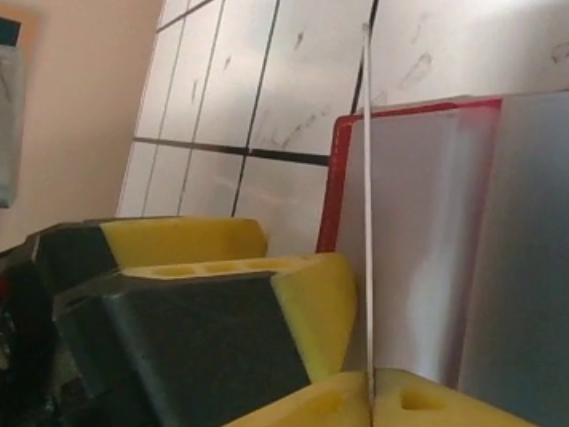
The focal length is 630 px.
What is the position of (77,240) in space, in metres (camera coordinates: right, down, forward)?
(-0.074, 0.009, 0.238)

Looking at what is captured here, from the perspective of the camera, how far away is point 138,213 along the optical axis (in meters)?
0.508

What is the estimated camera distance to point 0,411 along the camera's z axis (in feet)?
0.524

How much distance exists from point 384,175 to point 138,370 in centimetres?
8.5

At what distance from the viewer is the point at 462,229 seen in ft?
0.502

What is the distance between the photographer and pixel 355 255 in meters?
0.182

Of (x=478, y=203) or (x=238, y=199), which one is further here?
(x=238, y=199)

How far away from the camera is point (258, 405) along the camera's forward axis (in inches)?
5.83

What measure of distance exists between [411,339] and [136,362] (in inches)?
2.65

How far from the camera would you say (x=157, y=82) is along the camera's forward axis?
1.770ft

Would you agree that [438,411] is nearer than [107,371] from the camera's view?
Yes

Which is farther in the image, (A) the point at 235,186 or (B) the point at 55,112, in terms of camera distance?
(B) the point at 55,112

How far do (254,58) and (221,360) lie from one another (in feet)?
0.681

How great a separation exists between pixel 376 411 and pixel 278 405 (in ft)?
0.041

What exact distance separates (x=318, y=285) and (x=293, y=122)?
117 millimetres

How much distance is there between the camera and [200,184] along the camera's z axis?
36.8cm

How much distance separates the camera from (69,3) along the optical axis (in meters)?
0.618

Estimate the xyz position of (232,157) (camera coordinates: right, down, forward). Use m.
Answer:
(-0.026, -0.029, 0.326)

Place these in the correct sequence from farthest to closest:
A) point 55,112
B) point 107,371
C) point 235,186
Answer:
point 55,112
point 235,186
point 107,371

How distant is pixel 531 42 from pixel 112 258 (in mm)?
167

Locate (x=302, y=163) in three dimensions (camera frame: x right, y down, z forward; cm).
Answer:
(0.8, -1.9, 24.7)

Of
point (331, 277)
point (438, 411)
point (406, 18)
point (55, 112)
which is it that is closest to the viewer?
point (438, 411)

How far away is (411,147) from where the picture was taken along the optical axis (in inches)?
6.76
